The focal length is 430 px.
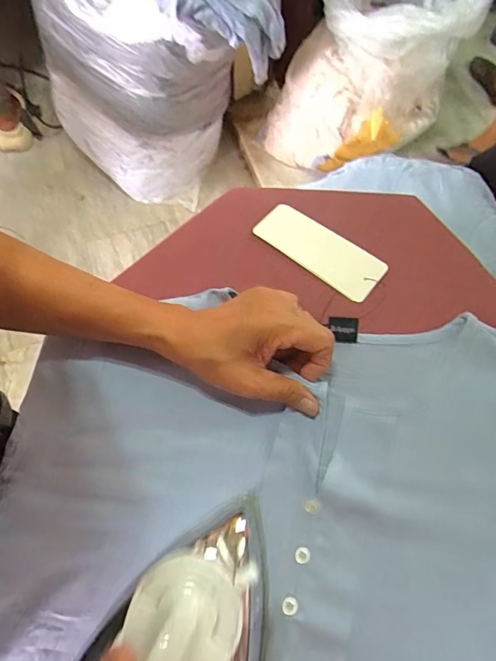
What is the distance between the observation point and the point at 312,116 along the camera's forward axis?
131.2cm

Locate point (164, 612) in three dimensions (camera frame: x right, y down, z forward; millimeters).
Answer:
(-38, 128, 189)

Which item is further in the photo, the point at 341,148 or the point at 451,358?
the point at 341,148

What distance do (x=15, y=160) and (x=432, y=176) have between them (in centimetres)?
143.8

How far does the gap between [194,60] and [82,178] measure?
24.44 inches

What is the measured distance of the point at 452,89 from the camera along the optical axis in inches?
71.09

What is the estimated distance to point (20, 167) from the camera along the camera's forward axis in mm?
1525

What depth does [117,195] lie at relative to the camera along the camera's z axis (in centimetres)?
148.8

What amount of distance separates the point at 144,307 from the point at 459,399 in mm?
253

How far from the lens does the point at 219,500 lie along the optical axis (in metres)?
0.31

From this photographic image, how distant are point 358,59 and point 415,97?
0.632 feet

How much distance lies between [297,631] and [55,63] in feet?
4.87

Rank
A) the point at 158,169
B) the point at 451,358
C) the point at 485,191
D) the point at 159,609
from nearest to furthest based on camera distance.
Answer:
the point at 159,609 → the point at 451,358 → the point at 485,191 → the point at 158,169

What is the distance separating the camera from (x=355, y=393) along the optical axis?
337 millimetres

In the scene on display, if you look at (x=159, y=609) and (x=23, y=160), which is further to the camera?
(x=23, y=160)

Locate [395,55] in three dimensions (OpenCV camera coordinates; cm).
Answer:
(37.6, -69.8, 110.0)

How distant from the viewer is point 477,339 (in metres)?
0.34

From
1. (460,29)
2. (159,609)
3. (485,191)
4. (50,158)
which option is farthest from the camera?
(50,158)

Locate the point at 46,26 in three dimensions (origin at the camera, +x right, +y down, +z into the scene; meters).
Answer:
(-0.533, -0.805, 1.181)

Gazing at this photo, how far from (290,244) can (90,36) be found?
39.60 inches

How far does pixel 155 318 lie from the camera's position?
0.32m

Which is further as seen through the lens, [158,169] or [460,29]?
[158,169]

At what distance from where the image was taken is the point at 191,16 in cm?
94.4
